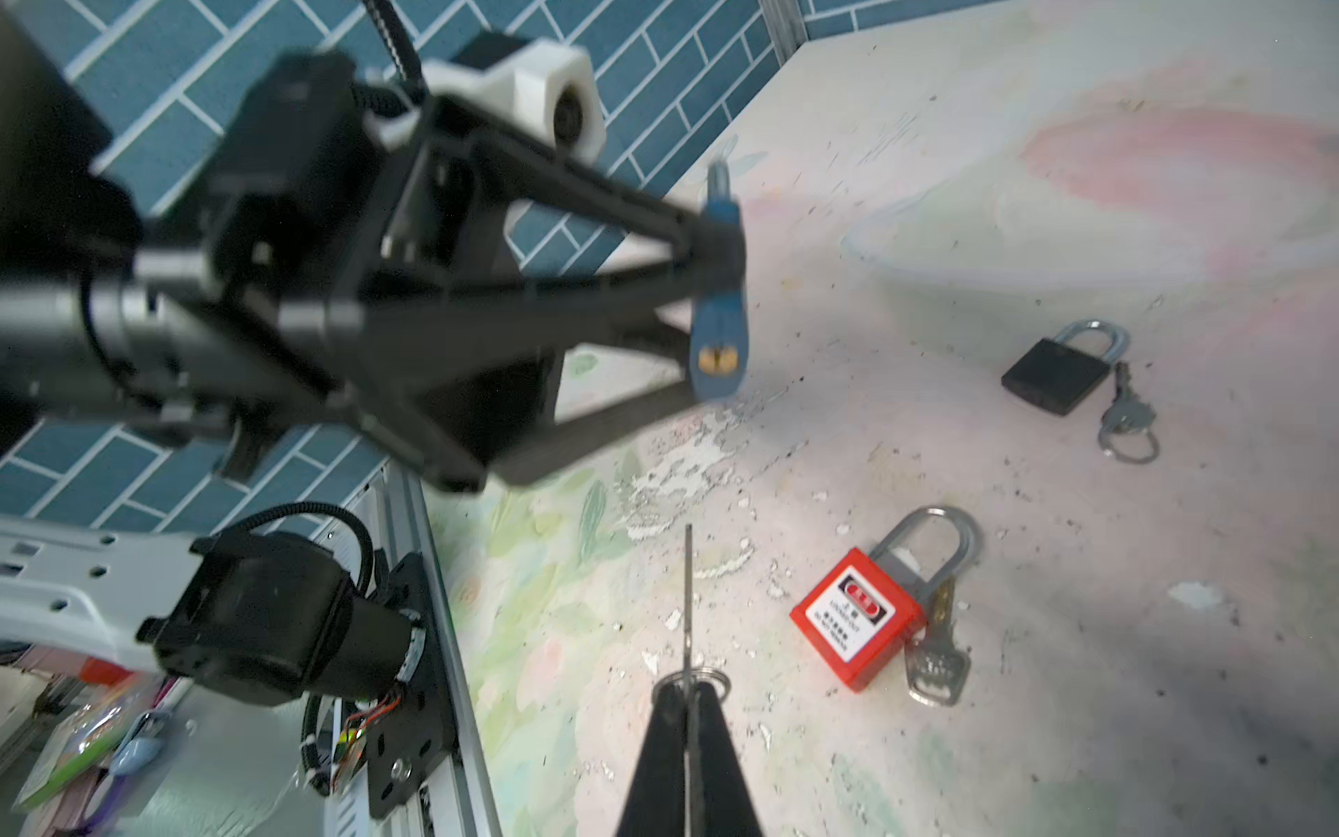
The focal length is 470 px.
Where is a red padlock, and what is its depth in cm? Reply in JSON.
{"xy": [858, 617], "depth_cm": 20.9}
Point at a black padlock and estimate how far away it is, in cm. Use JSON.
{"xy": [1057, 373], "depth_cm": 22.7}
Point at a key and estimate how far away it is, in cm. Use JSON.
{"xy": [936, 664], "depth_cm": 20.1}
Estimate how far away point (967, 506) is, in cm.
22.8
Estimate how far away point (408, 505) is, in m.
0.525
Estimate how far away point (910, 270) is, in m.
0.322
